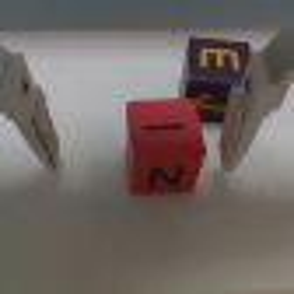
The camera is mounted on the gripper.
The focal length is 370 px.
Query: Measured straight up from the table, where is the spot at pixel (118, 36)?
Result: 0.0 centimeters
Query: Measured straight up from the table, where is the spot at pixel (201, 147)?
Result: 3.8 centimeters
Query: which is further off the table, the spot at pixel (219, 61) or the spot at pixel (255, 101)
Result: the spot at pixel (255, 101)
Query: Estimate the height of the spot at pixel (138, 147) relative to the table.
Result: 3.8 centimeters
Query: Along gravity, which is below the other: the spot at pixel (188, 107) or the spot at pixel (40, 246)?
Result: the spot at pixel (40, 246)
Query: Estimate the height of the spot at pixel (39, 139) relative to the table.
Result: 2.8 centimeters
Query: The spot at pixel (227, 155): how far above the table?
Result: 1.8 centimeters
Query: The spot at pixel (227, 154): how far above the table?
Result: 1.9 centimeters
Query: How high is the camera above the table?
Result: 17.0 centimeters
